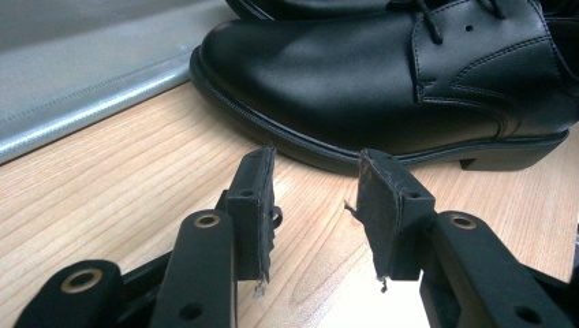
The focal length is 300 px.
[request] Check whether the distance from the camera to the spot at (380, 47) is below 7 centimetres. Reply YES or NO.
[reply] NO
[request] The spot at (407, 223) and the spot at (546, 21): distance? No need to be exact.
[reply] Approximately 17 centimetres.
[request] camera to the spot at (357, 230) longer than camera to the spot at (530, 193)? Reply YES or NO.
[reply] NO
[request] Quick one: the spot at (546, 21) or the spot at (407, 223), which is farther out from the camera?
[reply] The spot at (546, 21), it's more distant.
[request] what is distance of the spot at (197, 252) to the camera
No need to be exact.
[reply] I'd say 6 centimetres.
